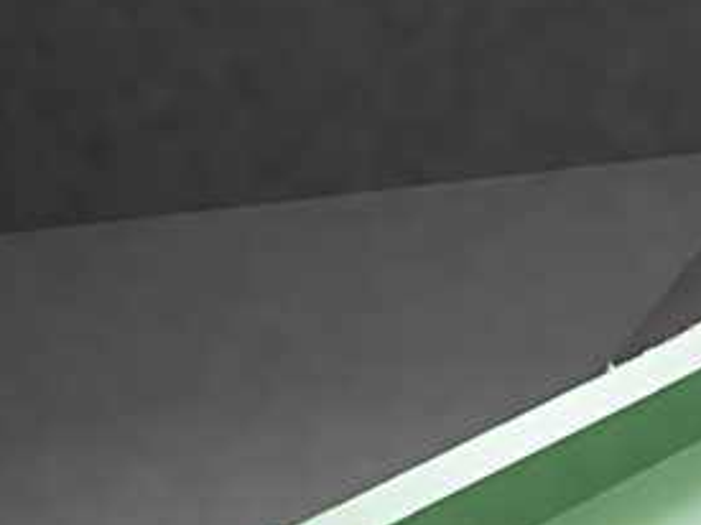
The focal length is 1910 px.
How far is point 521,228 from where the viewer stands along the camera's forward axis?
0.472 m

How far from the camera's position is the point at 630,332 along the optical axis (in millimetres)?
430

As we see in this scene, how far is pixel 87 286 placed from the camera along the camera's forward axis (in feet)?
1.487

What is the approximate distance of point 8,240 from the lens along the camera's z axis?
47.3 centimetres

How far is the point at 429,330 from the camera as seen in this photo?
0.433m

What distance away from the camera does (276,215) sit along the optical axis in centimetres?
48.1
